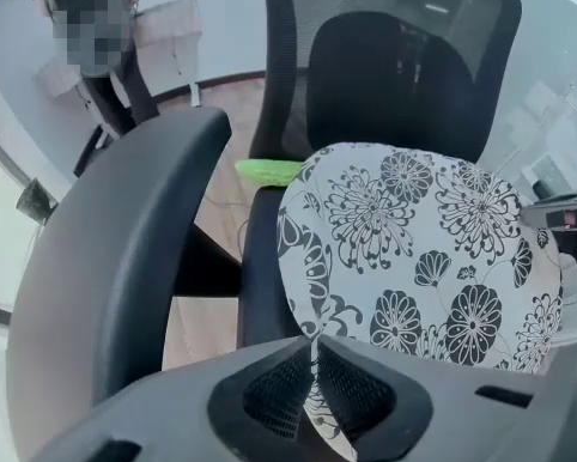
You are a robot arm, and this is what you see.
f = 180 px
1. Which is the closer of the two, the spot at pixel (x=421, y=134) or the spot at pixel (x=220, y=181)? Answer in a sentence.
The nearer to the camera, of the spot at pixel (x=421, y=134) and the spot at pixel (x=220, y=181), is the spot at pixel (x=421, y=134).
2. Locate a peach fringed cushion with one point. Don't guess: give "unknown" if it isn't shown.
unknown
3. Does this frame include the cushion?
yes
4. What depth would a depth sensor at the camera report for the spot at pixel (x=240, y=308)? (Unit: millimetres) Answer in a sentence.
By my estimate, the spot at pixel (x=240, y=308) is 202mm from the camera.
